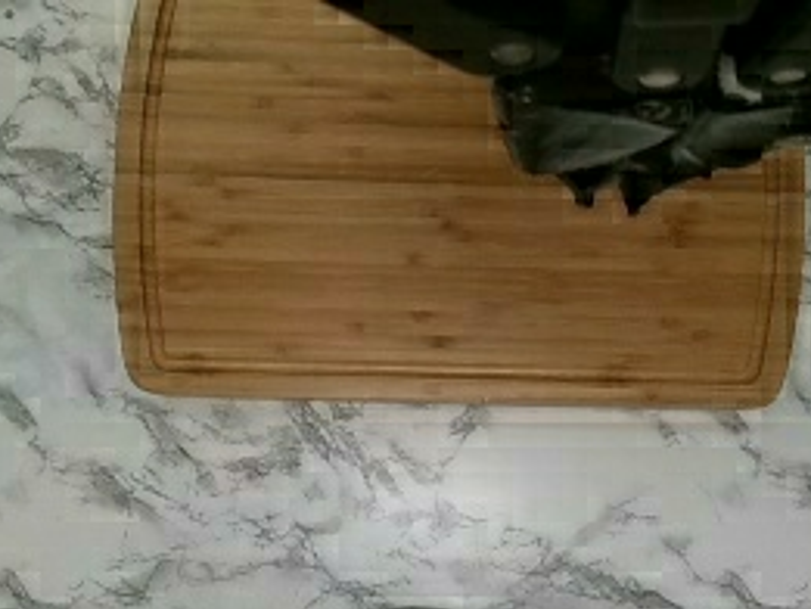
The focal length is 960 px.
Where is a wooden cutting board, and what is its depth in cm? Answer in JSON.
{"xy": [389, 234], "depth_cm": 58.6}
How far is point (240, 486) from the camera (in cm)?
58.8
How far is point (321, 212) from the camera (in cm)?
58.7
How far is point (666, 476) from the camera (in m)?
0.596
